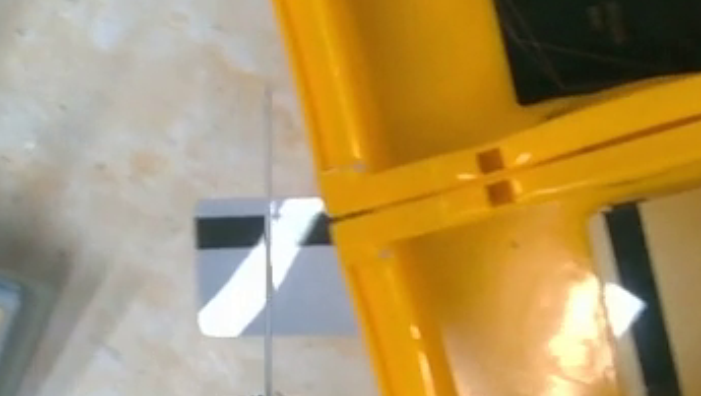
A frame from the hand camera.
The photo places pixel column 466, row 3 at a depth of 0.331 m.
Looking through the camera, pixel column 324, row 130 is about 0.306 m away.
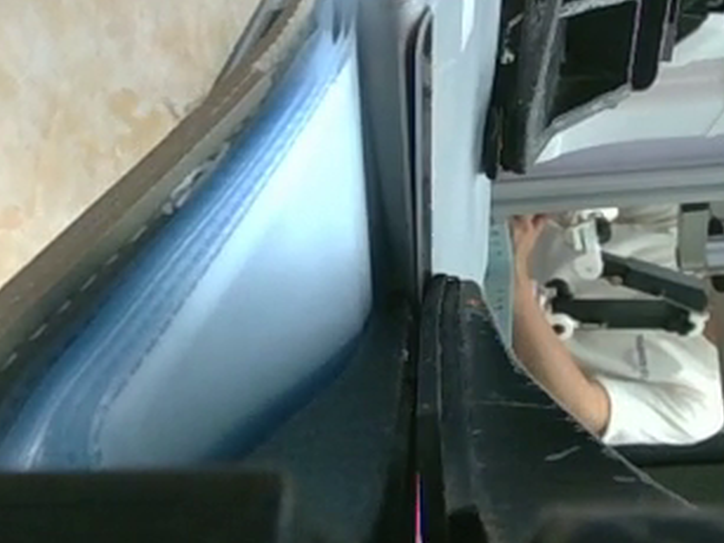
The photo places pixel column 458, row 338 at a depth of 0.120 m.
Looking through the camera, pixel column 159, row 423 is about 0.083 m away.
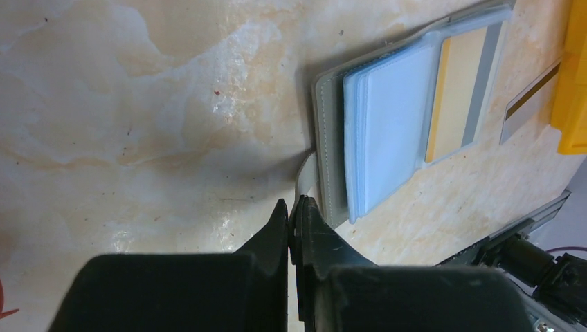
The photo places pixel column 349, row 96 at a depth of 0.136 m.
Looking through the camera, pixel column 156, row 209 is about 0.124 m away.
